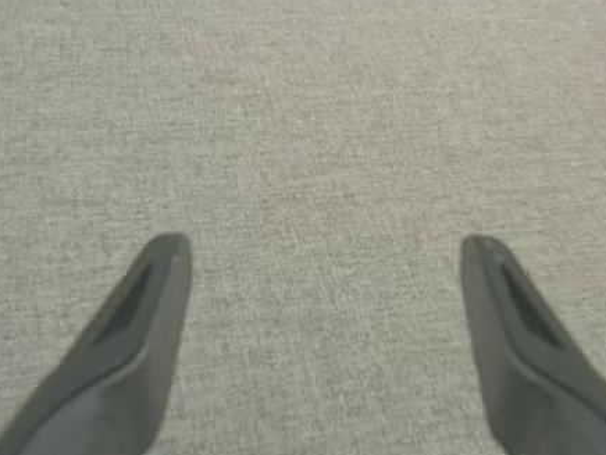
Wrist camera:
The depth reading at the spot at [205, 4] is 0.247 meters.
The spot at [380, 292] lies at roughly 0.169 meters from the camera.
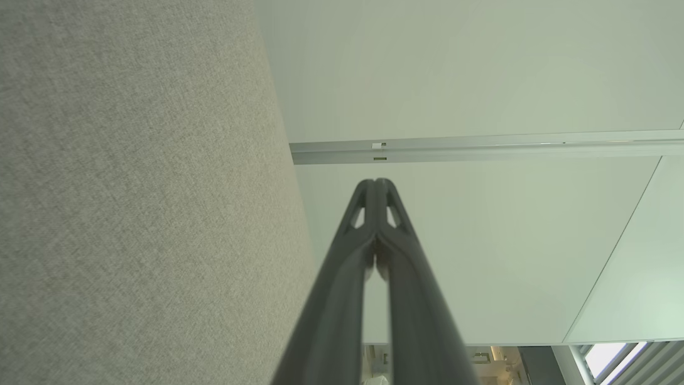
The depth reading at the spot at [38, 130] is 0.133 meters.
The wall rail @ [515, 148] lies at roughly 0.703 meters from the camera.
